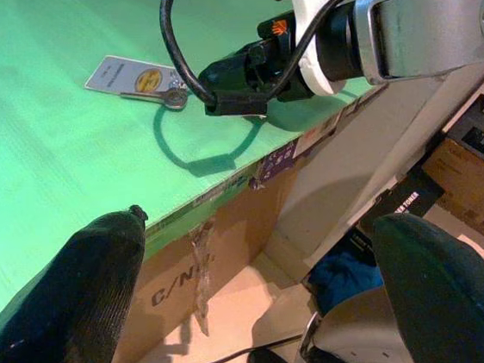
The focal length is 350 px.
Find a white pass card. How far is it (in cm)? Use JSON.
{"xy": [128, 74], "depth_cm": 31.5}
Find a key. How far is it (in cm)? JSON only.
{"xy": [163, 96], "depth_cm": 30.0}
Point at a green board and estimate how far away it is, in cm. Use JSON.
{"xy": [47, 134], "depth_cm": 26.1}
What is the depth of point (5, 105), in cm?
27.1
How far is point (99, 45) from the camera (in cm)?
33.7
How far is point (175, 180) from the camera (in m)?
0.256
